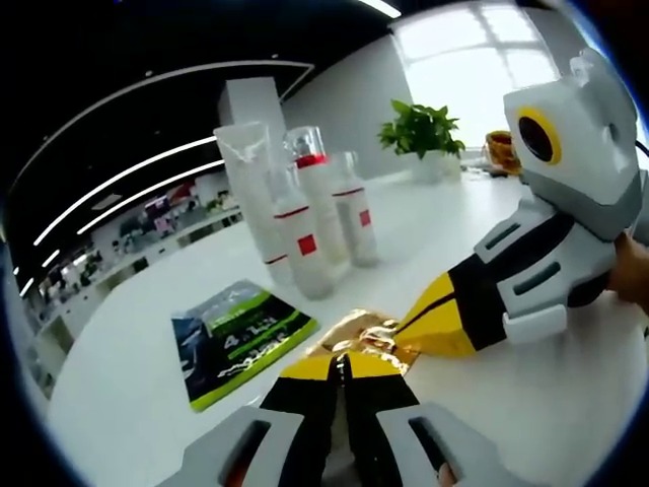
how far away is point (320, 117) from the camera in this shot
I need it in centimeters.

278.6cm

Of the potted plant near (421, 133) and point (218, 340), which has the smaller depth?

point (218, 340)

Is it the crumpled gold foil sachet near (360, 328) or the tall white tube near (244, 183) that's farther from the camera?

the tall white tube

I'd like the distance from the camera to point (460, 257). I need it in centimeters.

19.9cm

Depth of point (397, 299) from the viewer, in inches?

6.6in

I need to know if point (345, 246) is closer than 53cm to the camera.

yes

